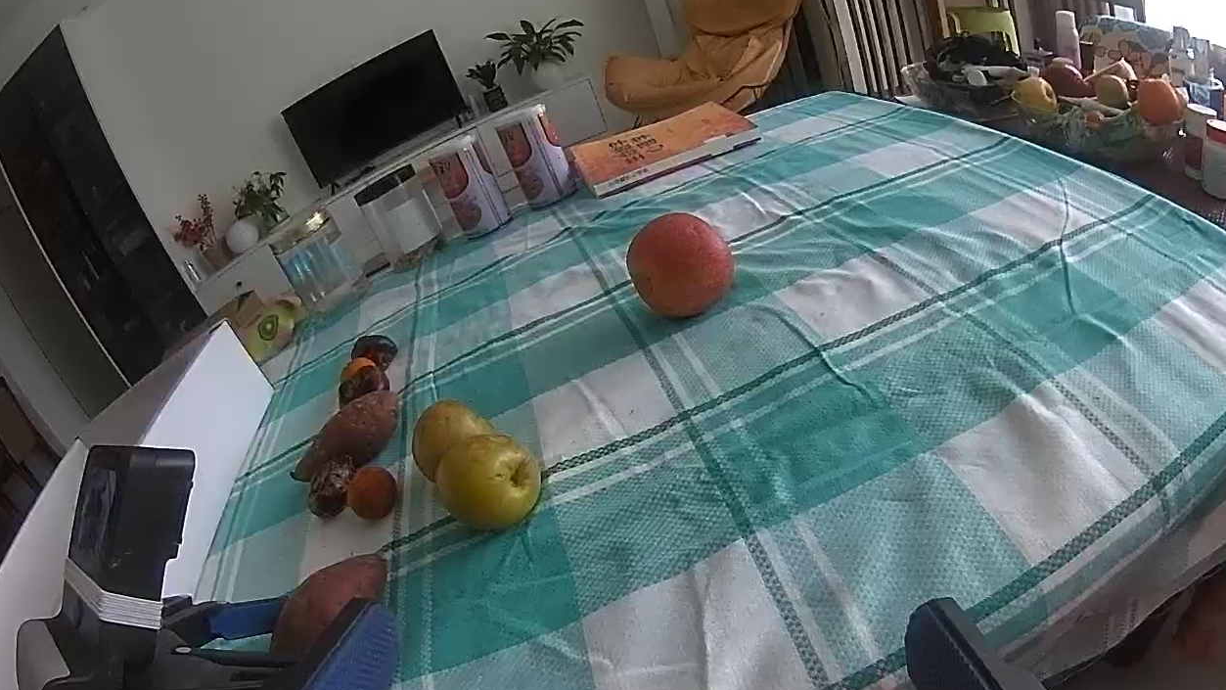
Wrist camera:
A gripper closing on the large red-orange fruit located at (679, 260) needs an opening of about sixty-five millimetres.
